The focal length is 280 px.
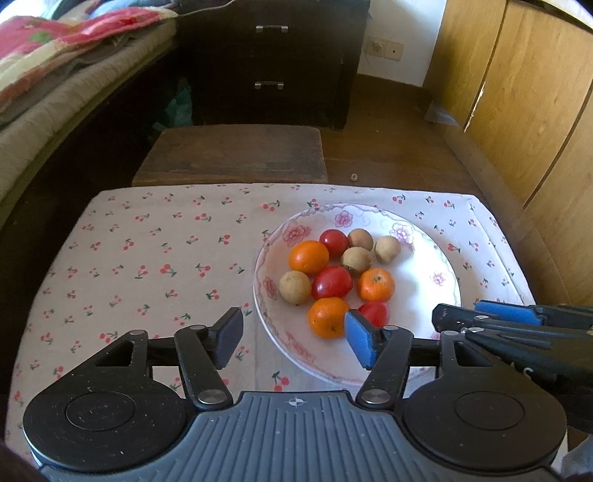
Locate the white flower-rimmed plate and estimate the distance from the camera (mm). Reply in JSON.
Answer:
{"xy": [426, 267], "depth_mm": 258}

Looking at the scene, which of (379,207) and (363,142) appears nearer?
(379,207)

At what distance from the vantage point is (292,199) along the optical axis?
32.6 cm

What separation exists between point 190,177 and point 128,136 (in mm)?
279

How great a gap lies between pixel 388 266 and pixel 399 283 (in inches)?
0.85

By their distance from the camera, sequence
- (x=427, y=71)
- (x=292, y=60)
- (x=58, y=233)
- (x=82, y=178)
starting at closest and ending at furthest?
(x=58, y=233), (x=82, y=178), (x=292, y=60), (x=427, y=71)

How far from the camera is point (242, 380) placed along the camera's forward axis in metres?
0.201

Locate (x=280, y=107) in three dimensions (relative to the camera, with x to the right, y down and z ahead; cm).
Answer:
(-5.2, -48.5, 84.9)

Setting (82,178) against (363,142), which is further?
(363,142)

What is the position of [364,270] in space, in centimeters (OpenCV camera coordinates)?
(6.2, 1.7, 24.7)

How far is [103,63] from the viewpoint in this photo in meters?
0.319

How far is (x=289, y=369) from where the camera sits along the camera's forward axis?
8.24 inches

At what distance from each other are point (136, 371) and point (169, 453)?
0.033 m

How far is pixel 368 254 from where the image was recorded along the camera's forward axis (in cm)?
25.2

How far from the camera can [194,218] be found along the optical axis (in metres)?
0.306

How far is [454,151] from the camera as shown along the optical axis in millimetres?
947

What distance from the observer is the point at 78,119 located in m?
0.309

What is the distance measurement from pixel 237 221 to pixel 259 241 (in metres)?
0.039
